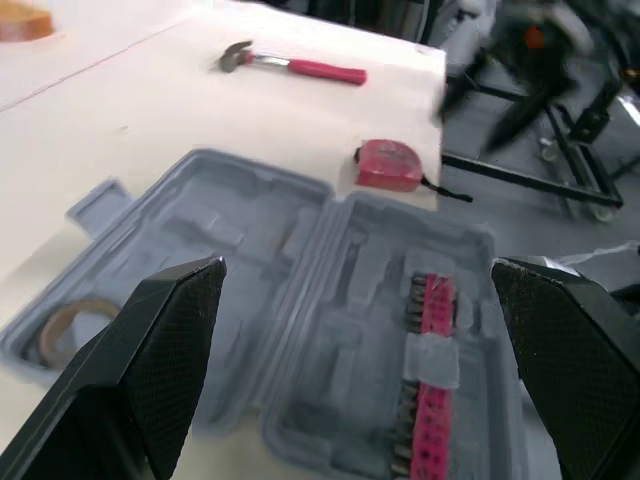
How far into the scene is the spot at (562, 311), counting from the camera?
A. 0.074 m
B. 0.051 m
A
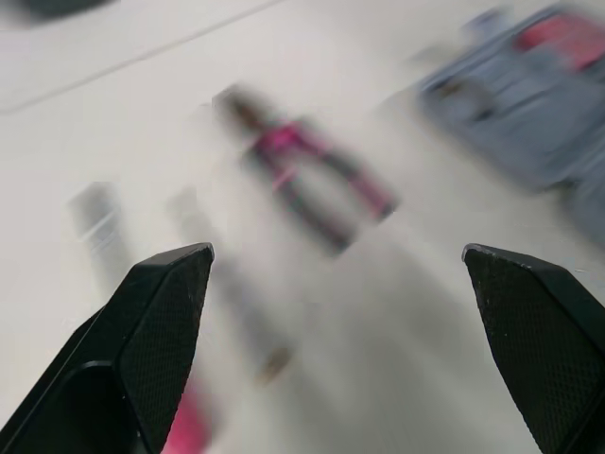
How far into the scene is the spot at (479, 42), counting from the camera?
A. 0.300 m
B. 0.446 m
A
